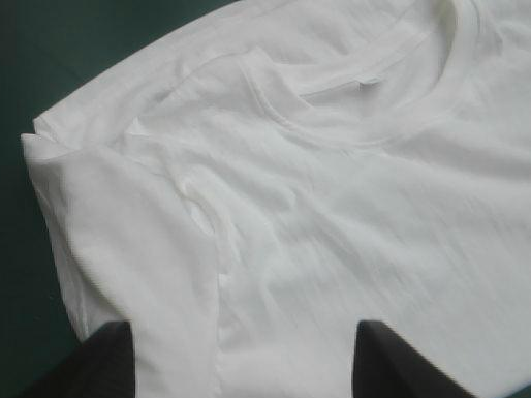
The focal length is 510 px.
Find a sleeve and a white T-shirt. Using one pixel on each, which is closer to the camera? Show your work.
Sleeve: pixel (136, 261), depth ≈ 28.1 cm
White T-shirt: pixel (370, 162), depth ≈ 34.9 cm
Comparison: 28.1 < 34.9
Closer: sleeve
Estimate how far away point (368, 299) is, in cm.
32.3
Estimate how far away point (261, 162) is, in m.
0.343
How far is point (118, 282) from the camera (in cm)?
27.3
